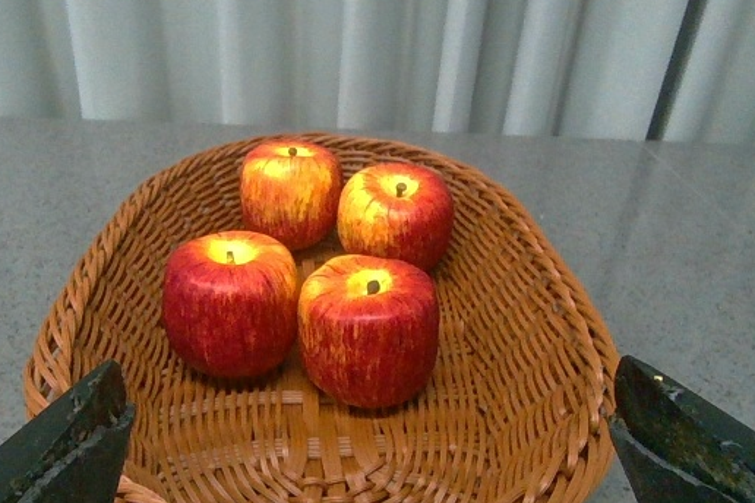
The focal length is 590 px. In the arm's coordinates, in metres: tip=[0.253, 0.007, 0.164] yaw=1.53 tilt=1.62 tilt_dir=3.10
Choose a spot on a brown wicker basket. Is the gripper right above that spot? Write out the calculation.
Brown wicker basket: pixel (542, 471)
Spot straight below the gripper: below the picture
Error right in the picture: about 0.066 m
Error up in the picture: about 0.046 m
Picture right, in the arm's axes = (cos(yaw), sin(yaw)) = (cos(1.53), sin(1.53)) = (0.041, 0.999)
Picture up, in the arm's axes = (-sin(yaw), cos(yaw)) = (-0.999, 0.041)
Move = error right * picture right + error up * picture up = 0.066 * (0.041, 0.999) + 0.046 * (-0.999, 0.041) = (-0.043, 0.068) m
Goal = tip + move = (0.253, 0.007) + (-0.043, 0.068) = (0.210, 0.075) m
Length of the move = sqrt((-0.043)^2 + 0.068^2) = 0.080 m
Lined up (within 0.02 m)? 0.080 >= 0.02, so no
